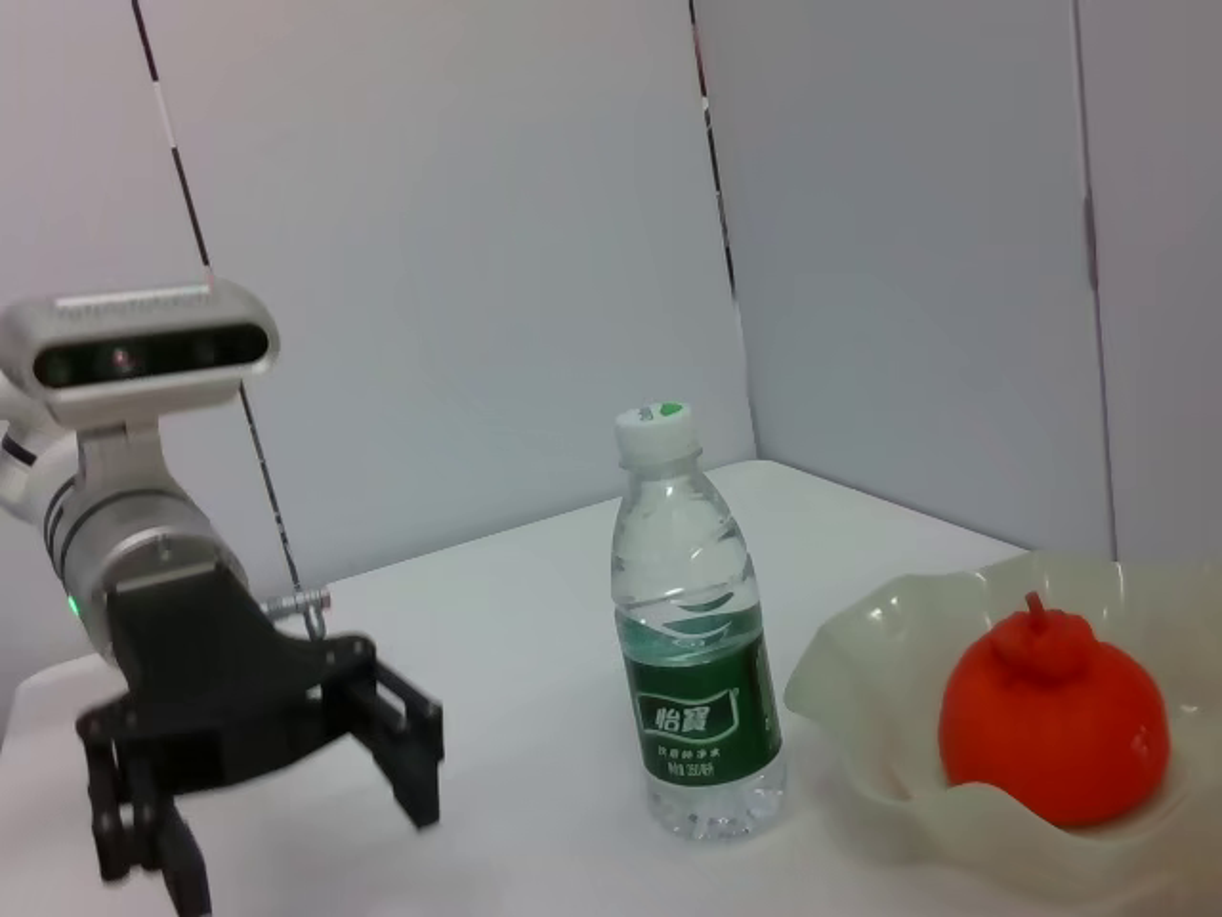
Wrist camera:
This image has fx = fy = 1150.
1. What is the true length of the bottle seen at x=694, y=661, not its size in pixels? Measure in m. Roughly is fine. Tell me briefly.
I make the bottle seen at x=694, y=661 about 0.18 m.
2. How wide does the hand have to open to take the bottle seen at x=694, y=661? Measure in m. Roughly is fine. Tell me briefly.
0.06 m, roughly.
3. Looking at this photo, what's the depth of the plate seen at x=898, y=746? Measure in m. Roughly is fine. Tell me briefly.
0.50 m.
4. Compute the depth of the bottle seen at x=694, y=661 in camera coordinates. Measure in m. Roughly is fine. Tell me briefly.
0.45 m from the camera.
